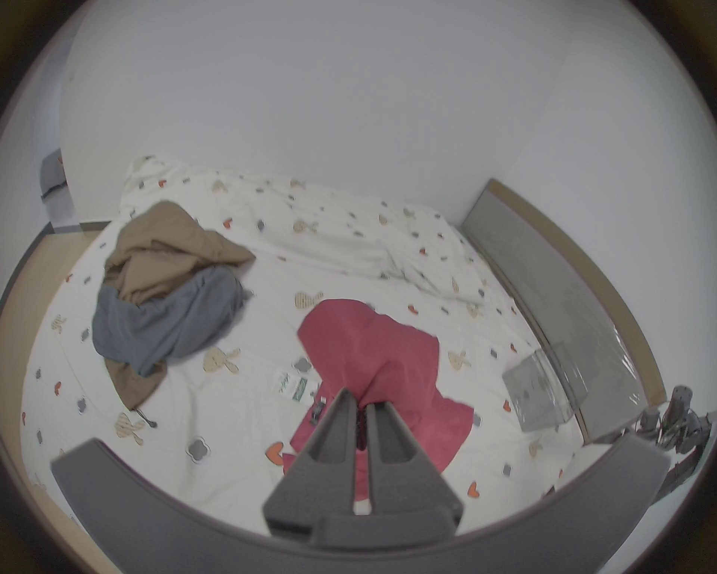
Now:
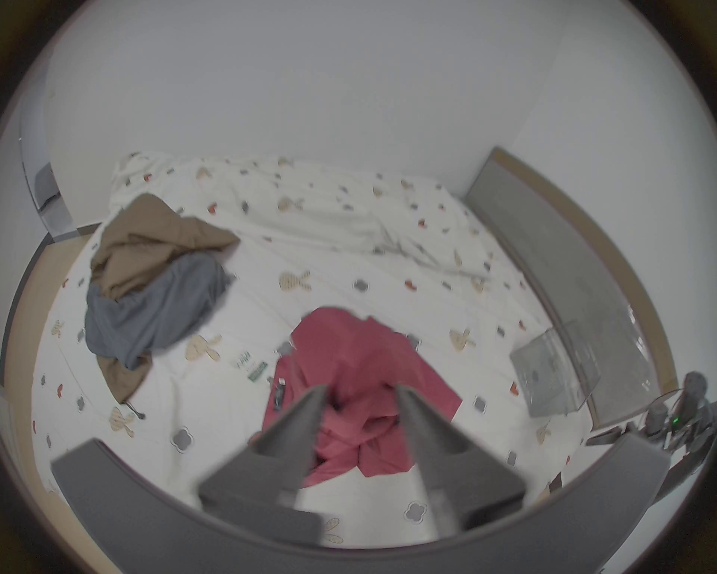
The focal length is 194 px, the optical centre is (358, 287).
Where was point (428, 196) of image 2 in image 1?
[428, 224]
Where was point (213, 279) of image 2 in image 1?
[234, 294]
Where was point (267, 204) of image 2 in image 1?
[282, 224]
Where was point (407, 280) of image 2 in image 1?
[409, 305]
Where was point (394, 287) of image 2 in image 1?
[398, 310]
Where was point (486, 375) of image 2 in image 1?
[481, 392]
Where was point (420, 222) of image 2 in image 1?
[421, 250]
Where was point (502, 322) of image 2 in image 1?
[495, 345]
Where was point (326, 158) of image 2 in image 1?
[335, 183]
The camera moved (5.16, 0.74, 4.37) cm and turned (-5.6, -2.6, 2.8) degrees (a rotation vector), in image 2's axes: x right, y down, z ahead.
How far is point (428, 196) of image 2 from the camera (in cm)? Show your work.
Match in image 1: (428, 224)
Lens distortion: too large to triangulate
Depth ≈ 86.5 cm
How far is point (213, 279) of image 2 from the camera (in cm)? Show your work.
Match in image 1: (234, 294)
Lens distortion: too large to triangulate
Depth ≈ 35.6 cm
